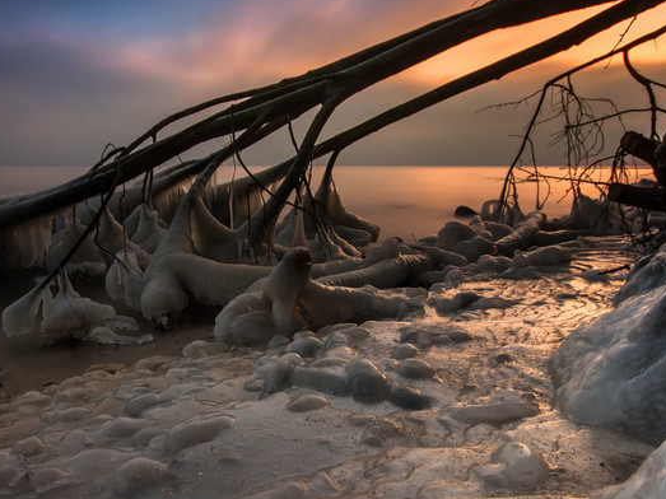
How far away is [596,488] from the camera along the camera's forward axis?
1.17 metres

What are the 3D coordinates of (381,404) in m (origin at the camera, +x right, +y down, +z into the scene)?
(0.15, 0.50, 1.72)

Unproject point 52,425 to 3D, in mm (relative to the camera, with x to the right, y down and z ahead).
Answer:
(-956, 596, 1717)

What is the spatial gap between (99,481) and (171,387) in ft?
2.35

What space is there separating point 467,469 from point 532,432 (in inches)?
11.2

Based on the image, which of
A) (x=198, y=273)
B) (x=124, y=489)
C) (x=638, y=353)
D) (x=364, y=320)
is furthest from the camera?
(x=198, y=273)

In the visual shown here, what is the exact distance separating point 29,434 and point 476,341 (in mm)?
1760

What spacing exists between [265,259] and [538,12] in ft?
9.03

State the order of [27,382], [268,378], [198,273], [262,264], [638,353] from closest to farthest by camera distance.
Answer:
[638,353] < [268,378] < [27,382] < [198,273] < [262,264]

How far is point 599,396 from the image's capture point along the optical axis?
58.6 inches

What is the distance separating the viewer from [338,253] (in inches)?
180

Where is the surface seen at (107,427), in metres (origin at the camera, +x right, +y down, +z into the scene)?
(-0.72, 0.56, 1.61)

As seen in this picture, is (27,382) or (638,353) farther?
(27,382)

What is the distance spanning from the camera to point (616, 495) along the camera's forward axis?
3.20 ft

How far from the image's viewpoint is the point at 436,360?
2.10 m

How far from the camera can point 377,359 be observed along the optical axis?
2.16 metres

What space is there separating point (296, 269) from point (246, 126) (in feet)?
5.01

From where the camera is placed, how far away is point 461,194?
15.1 metres

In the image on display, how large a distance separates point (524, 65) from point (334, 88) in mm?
1636

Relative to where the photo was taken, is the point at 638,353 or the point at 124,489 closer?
the point at 124,489

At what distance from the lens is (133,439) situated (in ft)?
5.03

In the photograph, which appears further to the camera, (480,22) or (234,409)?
(480,22)

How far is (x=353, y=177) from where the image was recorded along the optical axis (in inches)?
1167
